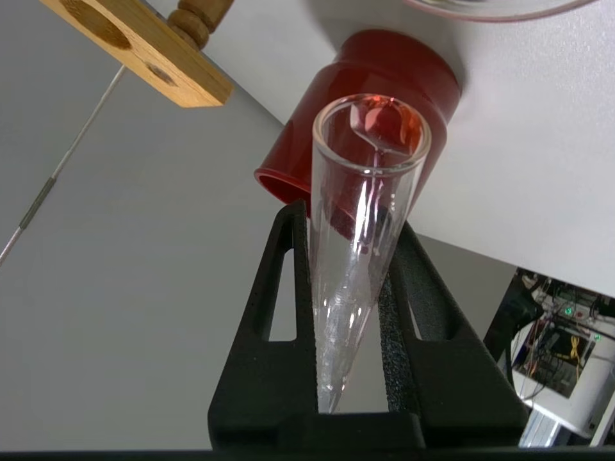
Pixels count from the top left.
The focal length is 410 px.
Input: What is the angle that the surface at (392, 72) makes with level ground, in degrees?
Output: Around 85°.
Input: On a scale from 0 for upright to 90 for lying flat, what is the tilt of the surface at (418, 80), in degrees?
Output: Around 8°.
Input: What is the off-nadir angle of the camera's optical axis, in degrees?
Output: Around 84°.
